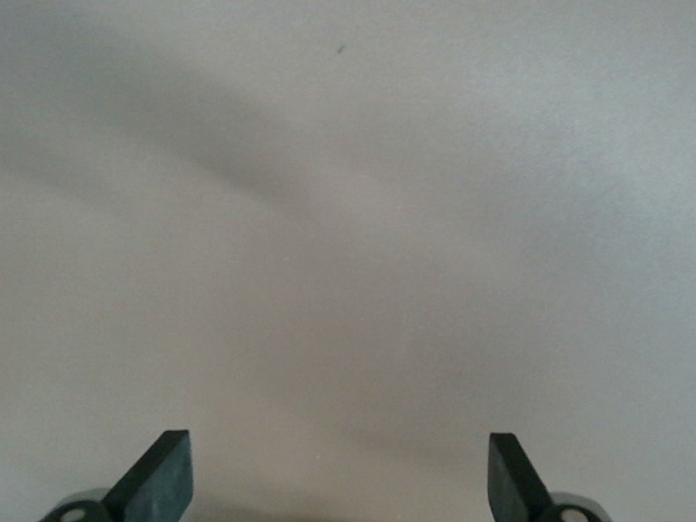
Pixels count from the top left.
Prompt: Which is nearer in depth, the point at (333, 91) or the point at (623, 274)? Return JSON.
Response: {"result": "point at (333, 91)"}

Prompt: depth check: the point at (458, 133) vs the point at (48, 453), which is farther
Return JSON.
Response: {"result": "point at (48, 453)"}

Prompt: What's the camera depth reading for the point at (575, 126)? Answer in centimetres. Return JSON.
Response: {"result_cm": 28}

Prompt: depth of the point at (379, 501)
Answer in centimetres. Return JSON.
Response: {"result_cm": 41}

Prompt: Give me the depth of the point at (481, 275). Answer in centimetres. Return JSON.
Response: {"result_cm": 32}

